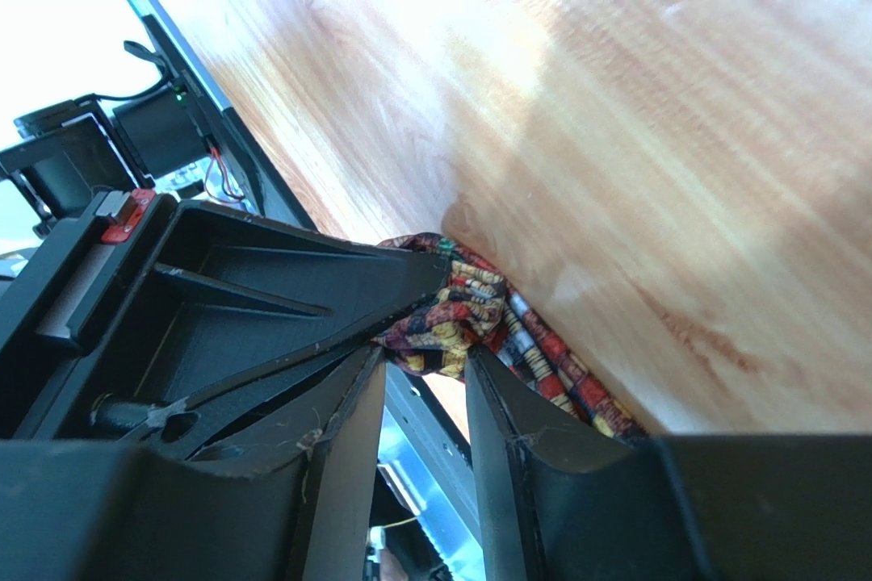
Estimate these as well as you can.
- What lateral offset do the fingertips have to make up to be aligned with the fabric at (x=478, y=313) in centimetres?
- Right: 1.6 cm
